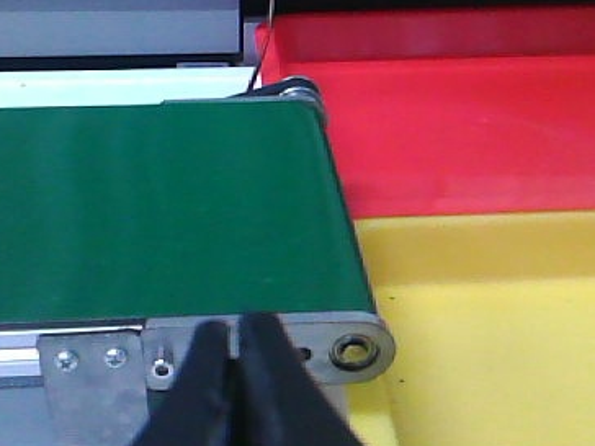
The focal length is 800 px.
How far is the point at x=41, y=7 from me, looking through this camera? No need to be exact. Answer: 54cm
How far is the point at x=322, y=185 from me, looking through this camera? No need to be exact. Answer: 33cm
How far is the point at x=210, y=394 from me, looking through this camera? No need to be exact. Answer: 9cm
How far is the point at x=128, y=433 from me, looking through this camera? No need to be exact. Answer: 28cm
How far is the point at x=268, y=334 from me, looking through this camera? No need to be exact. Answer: 11cm
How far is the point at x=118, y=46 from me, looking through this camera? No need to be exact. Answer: 57cm
